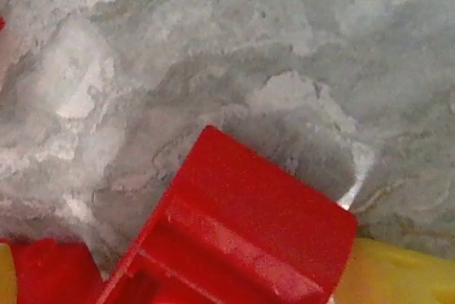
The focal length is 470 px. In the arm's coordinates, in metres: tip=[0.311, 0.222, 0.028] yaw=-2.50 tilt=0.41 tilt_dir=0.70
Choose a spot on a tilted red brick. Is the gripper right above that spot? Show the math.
Tilted red brick: pixel (235, 248)
Spot straight below the gripper: (175, 264)
Error right in the image ~ 0.013 m
Error up in the image ~ 0.015 m
Image right, in the arm's axes = (cos(yaw), sin(yaw)) = (cos(-2.50), sin(-2.50)) = (-0.801, -0.598)
Image up, in the arm's axes = (-sin(yaw), cos(yaw)) = (0.598, -0.801)
Move = error right * image right + error up * image up = 0.013 * (-0.801, -0.598) + 0.015 * (0.598, -0.801) = (-0.001, -0.020) m
Goal = tip + move = (0.311, 0.222) + (-0.001, -0.020) = (0.310, 0.202) m
Distance to move = sqrt((-0.001)**2 + (-0.020)**2) = 0.02002 m
Lined up (within 0.02 m)? 0.02002 >= 0.02, so no
